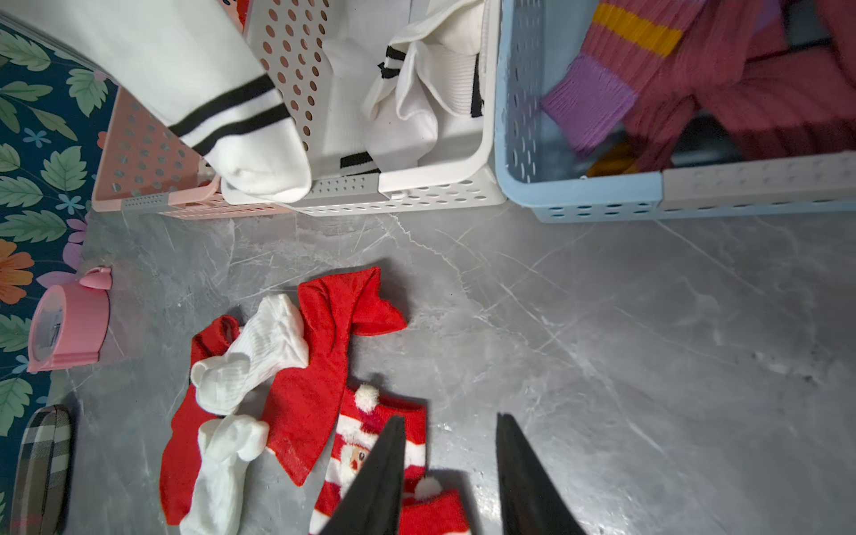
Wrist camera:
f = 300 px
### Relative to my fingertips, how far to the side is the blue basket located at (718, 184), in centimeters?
right 9.9

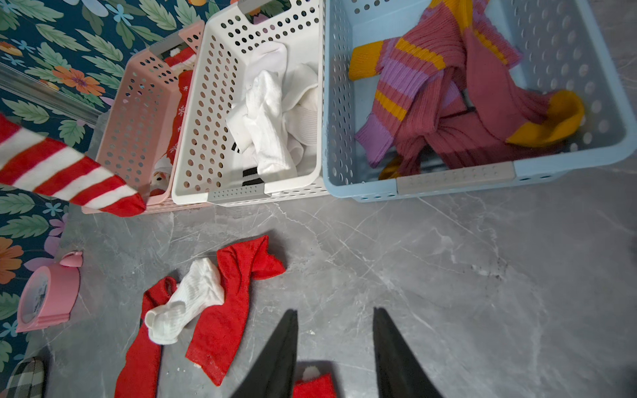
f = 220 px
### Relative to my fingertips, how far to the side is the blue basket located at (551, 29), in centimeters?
right 19.8

